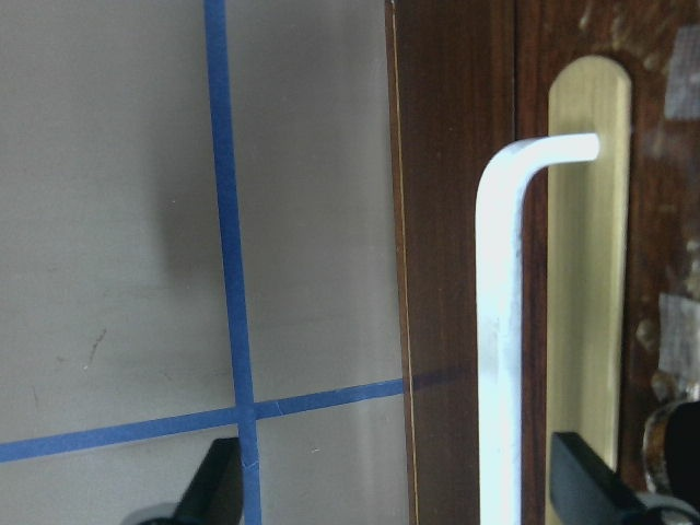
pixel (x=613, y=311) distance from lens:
13.7 centimetres
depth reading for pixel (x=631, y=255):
13.3 centimetres
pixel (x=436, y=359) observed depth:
26.4 centimetres
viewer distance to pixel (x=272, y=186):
26.9 centimetres
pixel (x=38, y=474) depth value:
25.6 centimetres
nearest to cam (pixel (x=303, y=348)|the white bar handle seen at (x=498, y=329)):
the white bar handle seen at (x=498, y=329)
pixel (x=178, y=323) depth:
26.6 centimetres
